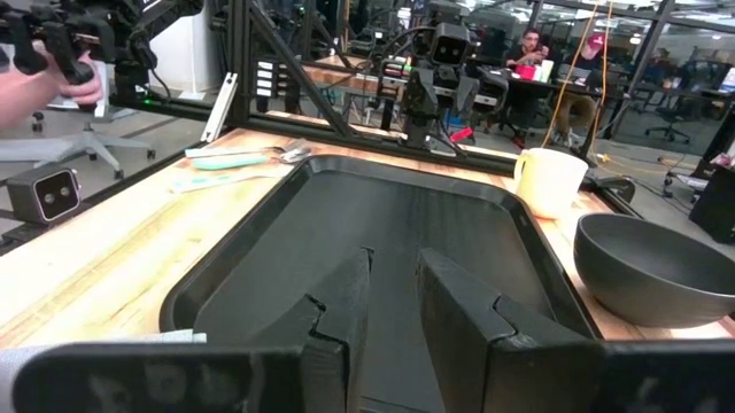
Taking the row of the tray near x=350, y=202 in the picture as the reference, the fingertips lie below it.
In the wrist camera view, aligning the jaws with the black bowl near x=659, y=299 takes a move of 24.9 centimeters right and 13.8 centimeters down.
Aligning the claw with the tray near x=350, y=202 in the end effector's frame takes 3.4 centimeters left and 12.7 centimeters down.
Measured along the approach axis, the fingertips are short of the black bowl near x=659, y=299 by 18.2 centimeters.
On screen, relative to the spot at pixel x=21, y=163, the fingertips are lower.
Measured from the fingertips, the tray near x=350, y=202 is 42.1 centimeters away.
